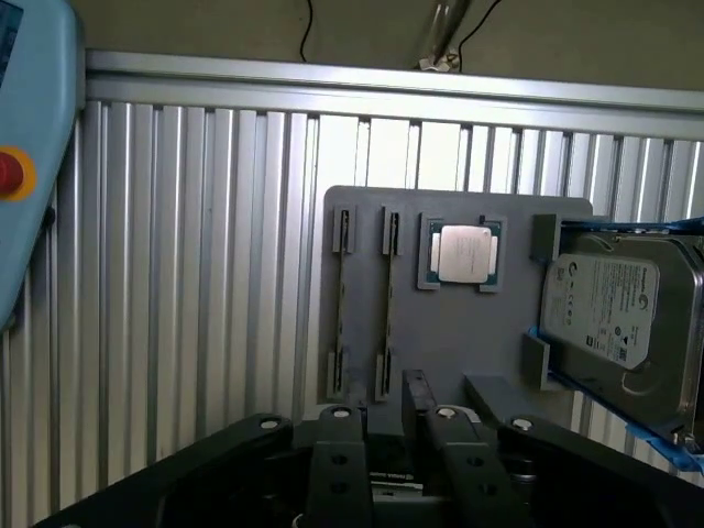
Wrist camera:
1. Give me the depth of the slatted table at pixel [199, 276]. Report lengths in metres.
0.344
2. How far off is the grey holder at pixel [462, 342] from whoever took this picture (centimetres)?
34.2
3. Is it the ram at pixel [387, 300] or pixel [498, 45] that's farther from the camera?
pixel [498, 45]
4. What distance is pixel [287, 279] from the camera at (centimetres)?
34.5
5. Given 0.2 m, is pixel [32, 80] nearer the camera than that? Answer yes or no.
No.
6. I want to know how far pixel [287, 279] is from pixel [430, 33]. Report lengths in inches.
42.6
